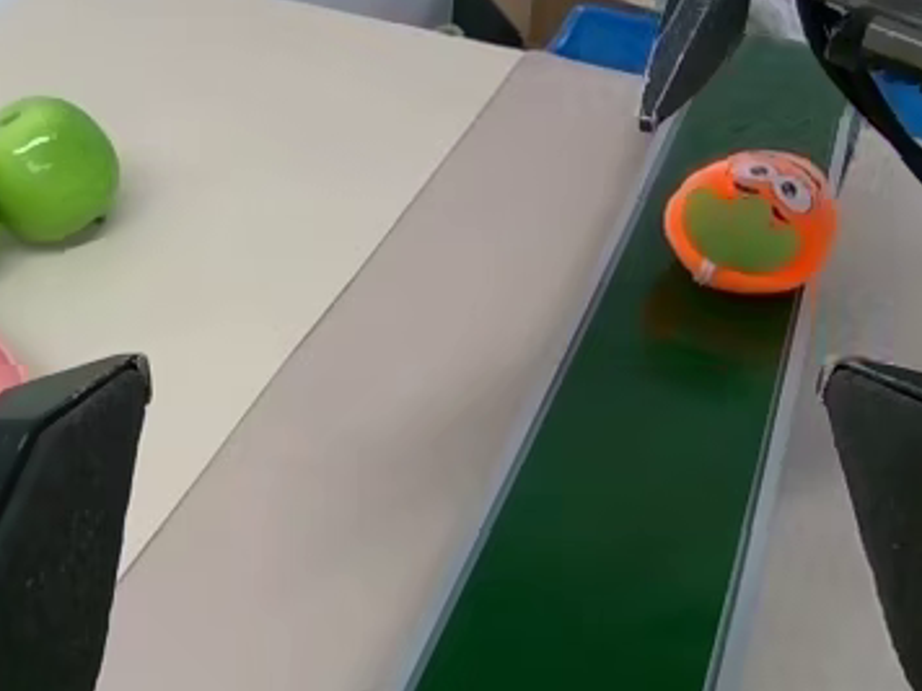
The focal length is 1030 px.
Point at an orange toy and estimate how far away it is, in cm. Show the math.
Location: (749, 221)
Endpoints: (664, 222), (835, 222)
Span in pixels = 835 - 664 = 171 px
Real span ≈ 6.6 cm
Distance = focal length × real span / span in pixels = 1030 × 6.6 / 171 = 39.8 cm
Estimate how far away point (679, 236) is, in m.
0.41
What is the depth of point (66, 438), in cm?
7.9
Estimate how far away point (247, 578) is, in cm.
38.9
